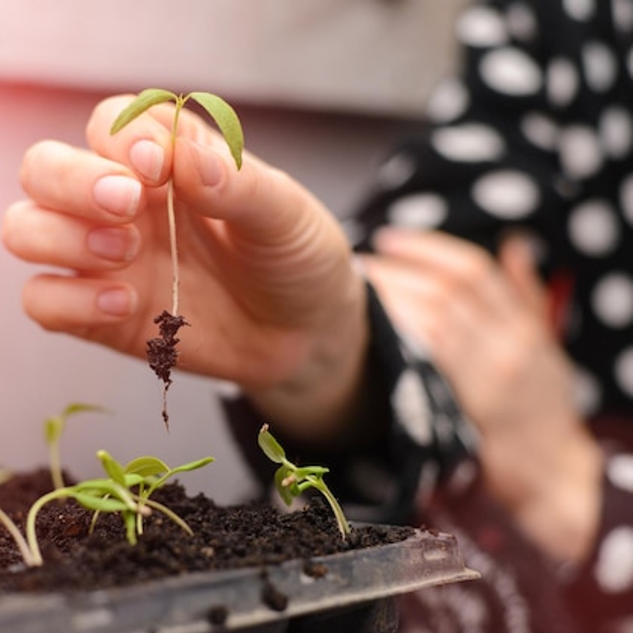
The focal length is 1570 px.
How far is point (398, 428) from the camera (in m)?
0.602
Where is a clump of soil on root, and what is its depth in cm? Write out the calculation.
Pixel: (164, 352)
Opposite edges: (164, 425), (167, 311)
Size in the image = √((167 − 164)² + (425 − 311)²) = 114 px
Real size ≈ 2.7 cm
Distance from the camera = focal length × real size / size in the image = 1570 × 2.7 / 114 = 37.2 cm
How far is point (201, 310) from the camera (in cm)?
50.6
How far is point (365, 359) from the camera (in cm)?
60.7
